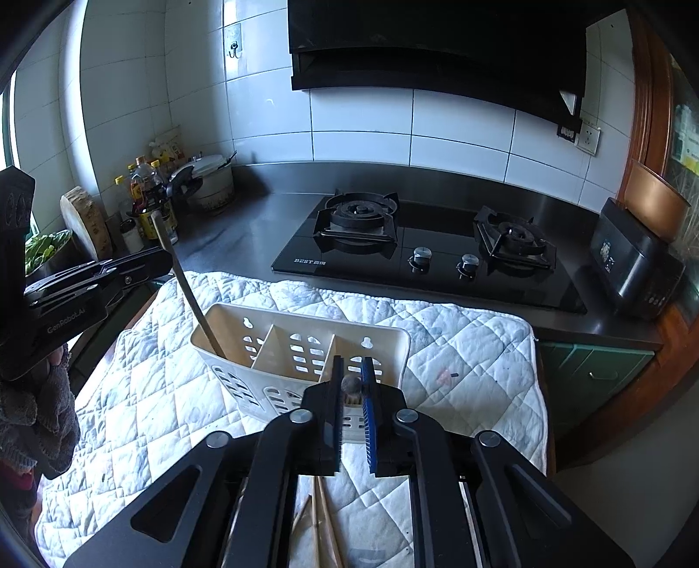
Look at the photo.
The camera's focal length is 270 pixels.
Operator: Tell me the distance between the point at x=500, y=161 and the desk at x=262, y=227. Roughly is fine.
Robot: 31 in
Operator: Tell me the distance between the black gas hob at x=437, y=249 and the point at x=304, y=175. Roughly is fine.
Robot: 21 in
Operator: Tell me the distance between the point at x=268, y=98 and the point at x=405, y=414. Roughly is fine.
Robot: 39 in
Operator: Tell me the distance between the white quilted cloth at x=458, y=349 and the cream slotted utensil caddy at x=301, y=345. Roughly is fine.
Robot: 10 in
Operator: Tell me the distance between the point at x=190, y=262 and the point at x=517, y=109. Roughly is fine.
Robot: 39 in
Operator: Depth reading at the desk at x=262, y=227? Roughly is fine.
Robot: 29 in
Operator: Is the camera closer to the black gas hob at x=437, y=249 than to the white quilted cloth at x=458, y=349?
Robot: no
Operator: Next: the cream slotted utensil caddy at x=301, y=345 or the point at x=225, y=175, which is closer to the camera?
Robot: the cream slotted utensil caddy at x=301, y=345
